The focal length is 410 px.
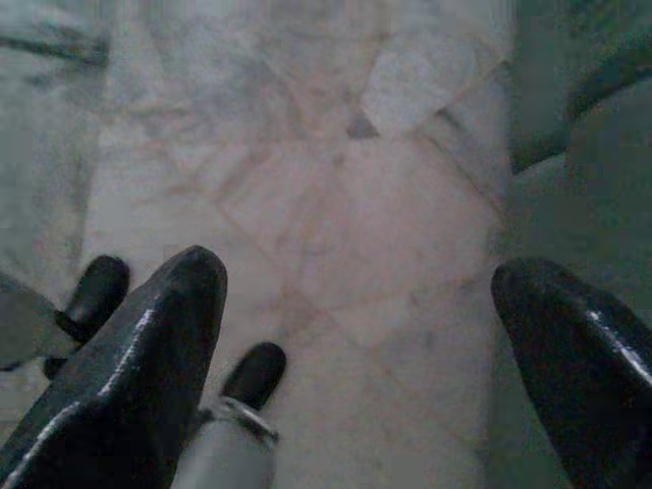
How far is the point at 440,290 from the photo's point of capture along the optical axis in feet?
2.304

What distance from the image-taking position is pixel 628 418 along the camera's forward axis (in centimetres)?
6.1

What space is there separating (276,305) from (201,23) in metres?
0.496

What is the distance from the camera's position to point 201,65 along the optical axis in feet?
2.272

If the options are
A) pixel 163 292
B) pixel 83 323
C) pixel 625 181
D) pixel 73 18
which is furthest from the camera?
pixel 73 18

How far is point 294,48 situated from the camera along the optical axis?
0.717m

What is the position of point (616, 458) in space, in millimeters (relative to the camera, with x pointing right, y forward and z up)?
(46, 64, -34)

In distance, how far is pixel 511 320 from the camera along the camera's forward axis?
9.5cm

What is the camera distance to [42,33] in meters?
0.666

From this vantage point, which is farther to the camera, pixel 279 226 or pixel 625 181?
pixel 279 226

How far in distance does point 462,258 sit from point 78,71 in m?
0.712

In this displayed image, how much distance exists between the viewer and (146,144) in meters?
0.669

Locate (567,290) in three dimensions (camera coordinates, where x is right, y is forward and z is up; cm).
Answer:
(4.6, 7.8, -1.0)

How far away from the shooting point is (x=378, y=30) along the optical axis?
742 mm

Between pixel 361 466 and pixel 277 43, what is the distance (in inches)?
28.51

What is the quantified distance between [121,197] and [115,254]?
0.092m

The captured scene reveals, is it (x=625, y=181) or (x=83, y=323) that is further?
(x=83, y=323)

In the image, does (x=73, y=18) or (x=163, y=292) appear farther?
(x=73, y=18)

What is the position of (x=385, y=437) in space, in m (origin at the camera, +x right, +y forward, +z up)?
(0.098, 0.667, -0.322)

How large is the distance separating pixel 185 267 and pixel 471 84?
0.787 metres

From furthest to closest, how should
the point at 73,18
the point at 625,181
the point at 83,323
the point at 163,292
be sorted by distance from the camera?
the point at 73,18
the point at 83,323
the point at 625,181
the point at 163,292

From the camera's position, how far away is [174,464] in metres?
0.072

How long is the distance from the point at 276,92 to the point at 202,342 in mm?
680
